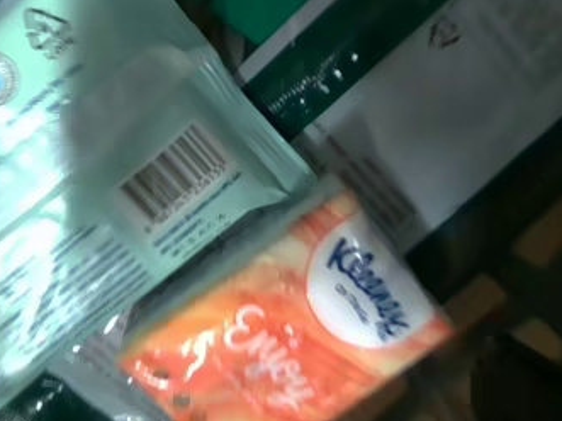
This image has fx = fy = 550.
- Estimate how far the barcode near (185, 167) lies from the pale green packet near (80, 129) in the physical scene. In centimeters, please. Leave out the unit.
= 2.7
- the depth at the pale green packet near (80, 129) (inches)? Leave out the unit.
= 5.2
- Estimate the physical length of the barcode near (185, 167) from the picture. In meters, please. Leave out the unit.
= 0.024
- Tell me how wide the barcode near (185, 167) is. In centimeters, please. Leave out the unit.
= 1.3
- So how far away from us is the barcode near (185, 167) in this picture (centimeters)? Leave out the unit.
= 13.5
